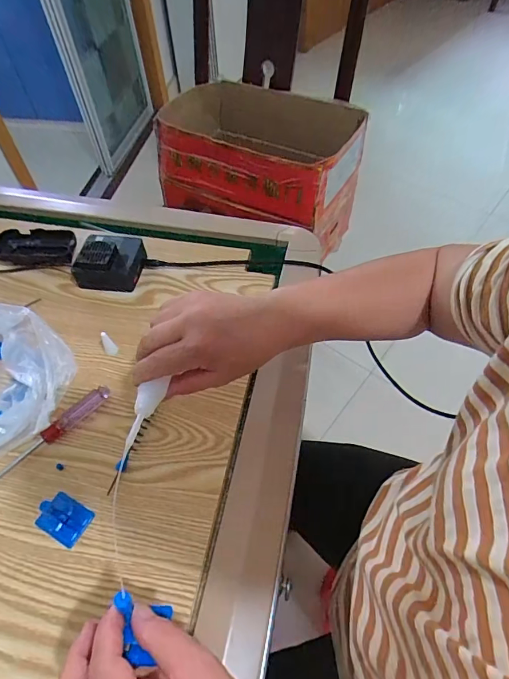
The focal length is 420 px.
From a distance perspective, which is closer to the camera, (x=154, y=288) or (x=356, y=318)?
(x=356, y=318)

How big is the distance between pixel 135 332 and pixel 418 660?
1.355 ft

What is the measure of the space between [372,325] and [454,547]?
19.5 cm

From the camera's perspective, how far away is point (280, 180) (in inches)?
32.58

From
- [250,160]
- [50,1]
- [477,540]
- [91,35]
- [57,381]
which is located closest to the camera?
[477,540]

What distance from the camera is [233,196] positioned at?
0.915 meters

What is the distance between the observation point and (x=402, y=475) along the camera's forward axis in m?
0.445

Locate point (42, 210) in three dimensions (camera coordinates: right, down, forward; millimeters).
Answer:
(-339, -206, 673)

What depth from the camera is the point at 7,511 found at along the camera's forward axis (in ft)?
1.306

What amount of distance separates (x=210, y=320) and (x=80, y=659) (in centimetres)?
22.4

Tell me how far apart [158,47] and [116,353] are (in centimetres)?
221.1

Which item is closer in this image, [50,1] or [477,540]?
[477,540]

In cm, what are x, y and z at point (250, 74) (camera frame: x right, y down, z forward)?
(-1.4, -86.8, 138.4)

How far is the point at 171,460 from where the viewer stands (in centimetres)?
42.3

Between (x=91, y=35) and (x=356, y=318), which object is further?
(x=91, y=35)

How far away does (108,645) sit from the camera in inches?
9.28

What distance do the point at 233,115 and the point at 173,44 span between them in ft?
4.678

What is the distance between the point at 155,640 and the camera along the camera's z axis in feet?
0.808

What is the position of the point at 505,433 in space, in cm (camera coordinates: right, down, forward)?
(16.3, 6.1, 27.5)

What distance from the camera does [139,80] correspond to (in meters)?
2.182

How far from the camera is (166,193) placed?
1007 millimetres

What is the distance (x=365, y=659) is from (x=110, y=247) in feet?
1.663

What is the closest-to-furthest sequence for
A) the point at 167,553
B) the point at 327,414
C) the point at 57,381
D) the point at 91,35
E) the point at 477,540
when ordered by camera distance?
the point at 477,540 → the point at 167,553 → the point at 57,381 → the point at 327,414 → the point at 91,35
